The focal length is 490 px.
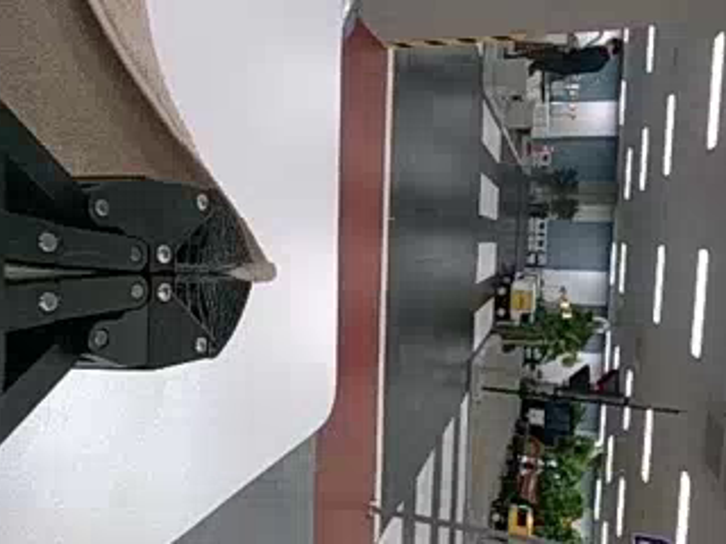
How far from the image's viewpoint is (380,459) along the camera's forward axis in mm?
3263

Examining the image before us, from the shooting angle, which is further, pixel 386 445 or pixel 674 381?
pixel 674 381

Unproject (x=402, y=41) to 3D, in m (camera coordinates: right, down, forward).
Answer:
(0.228, -1.297, 2.751)

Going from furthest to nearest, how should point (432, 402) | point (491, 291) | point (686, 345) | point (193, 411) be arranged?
1. point (491, 291)
2. point (686, 345)
3. point (432, 402)
4. point (193, 411)

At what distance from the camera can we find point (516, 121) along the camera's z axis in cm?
791.2

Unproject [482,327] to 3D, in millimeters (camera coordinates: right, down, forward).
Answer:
(1759, 817, 7105)

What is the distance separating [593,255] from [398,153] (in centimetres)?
1211.5

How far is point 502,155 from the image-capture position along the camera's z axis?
843.4 cm

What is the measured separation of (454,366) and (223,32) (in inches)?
210.83

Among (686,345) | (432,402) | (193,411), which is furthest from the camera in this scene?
(686,345)

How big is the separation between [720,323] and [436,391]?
118.03 inches

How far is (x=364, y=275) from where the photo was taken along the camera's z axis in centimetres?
287.6

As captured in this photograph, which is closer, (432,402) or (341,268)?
(341,268)

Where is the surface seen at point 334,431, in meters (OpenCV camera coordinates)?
(-0.140, 0.832, 2.593)

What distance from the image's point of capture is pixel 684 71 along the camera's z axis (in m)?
6.75

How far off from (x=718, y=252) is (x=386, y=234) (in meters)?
4.00

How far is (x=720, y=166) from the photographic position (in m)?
4.91

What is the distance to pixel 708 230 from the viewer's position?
5.20m

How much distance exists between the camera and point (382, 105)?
2.98 metres

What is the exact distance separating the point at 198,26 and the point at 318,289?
25.9cm

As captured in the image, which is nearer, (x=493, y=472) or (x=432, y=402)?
(x=432, y=402)

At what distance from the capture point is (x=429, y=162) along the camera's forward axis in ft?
13.46

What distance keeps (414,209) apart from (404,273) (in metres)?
0.52
